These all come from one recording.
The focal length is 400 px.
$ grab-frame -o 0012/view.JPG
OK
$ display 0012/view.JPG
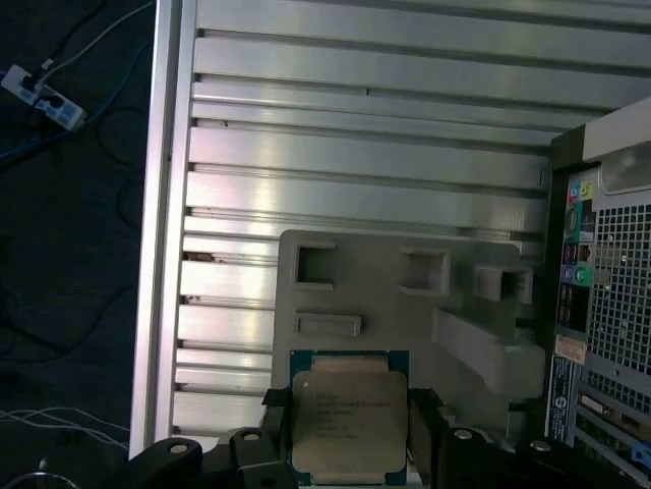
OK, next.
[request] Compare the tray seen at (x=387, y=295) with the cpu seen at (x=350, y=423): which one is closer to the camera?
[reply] cpu
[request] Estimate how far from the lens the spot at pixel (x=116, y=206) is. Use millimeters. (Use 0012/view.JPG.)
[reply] 1140
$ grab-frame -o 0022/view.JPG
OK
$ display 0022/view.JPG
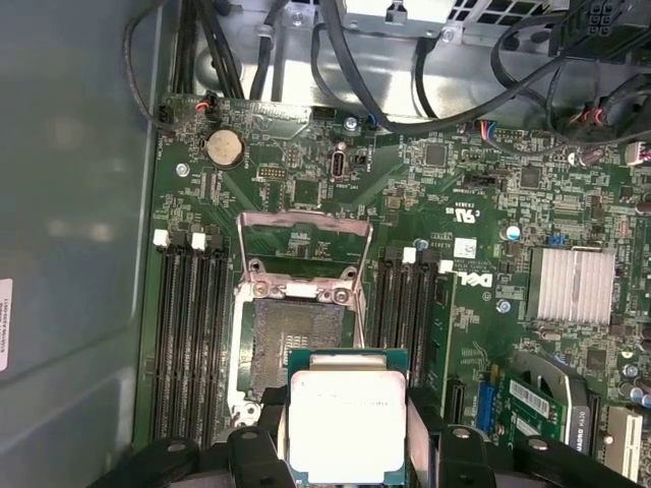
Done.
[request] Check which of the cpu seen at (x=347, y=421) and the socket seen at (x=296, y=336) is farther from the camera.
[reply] socket
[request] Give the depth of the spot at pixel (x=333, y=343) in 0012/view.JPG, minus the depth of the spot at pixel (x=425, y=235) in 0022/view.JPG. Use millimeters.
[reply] 106
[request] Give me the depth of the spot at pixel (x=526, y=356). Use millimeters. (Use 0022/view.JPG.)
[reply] 209
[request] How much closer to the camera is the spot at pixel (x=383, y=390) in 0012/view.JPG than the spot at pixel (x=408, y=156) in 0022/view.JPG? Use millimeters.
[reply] 98
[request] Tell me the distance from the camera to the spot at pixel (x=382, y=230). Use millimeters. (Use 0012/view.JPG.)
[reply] 359
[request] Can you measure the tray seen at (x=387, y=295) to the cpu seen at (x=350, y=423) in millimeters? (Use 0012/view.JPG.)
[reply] 219
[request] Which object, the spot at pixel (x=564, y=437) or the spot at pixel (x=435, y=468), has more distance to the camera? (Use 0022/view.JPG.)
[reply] spot at pixel (x=564, y=437)
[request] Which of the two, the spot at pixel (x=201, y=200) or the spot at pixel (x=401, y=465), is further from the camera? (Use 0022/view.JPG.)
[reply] spot at pixel (x=201, y=200)
